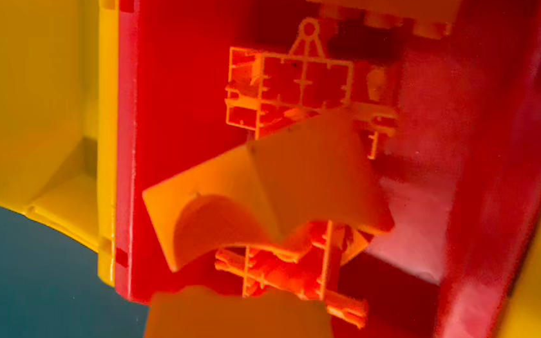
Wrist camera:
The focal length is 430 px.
[INFO] true distance the point at (x=357, y=274) to the point at (x=507, y=226): 109 millimeters.
[INFO] viewer distance to the point at (x=299, y=278): 163 millimeters.
[INFO] the point at (x=478, y=40) range from camera: 158 millimeters.
[INFO] camera depth of the point at (x=40, y=302): 362 millimeters.
[INFO] the point at (x=507, y=226) z distance from camera: 99 millimeters.
[INFO] the point at (x=357, y=274) vs the point at (x=292, y=297) farther: The point at (x=357, y=274).
[INFO] the point at (x=35, y=213) distance from lens: 246 millimeters.
